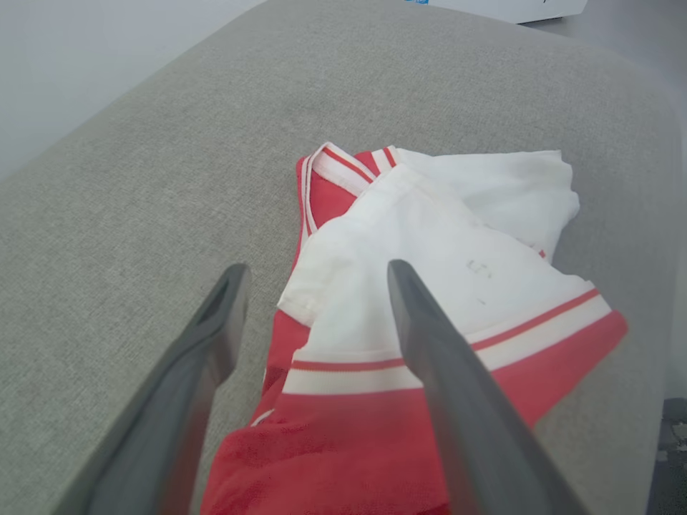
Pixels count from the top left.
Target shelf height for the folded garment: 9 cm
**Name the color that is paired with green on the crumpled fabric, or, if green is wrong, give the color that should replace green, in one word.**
Red

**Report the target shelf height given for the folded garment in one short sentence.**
The target shelf height is 9 cm.

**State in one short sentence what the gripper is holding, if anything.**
The gripper is open and does not appear to be holding anything.

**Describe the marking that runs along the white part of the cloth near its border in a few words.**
A thin straight stripe

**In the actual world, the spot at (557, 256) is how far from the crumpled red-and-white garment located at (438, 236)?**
8.6 cm

